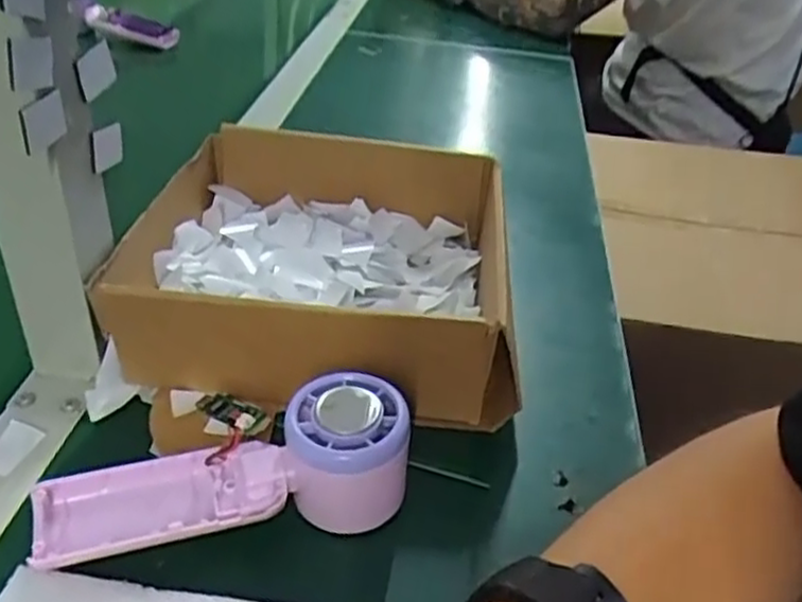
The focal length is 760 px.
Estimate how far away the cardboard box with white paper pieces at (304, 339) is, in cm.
47.1
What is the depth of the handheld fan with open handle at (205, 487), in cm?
34.8
